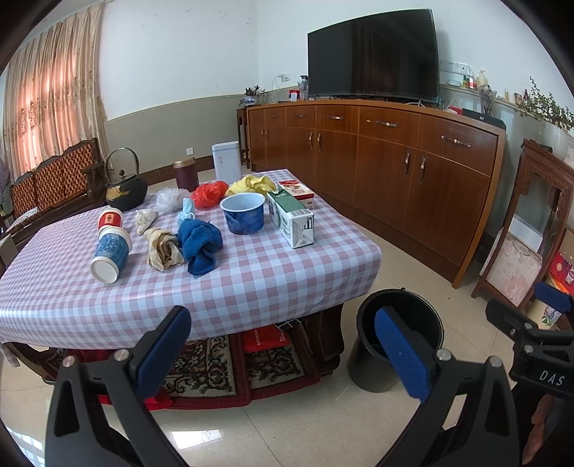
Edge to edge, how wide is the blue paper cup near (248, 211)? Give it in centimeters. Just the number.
6.7
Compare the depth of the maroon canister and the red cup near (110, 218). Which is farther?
maroon canister
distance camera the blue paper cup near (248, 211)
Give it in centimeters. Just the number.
35.7
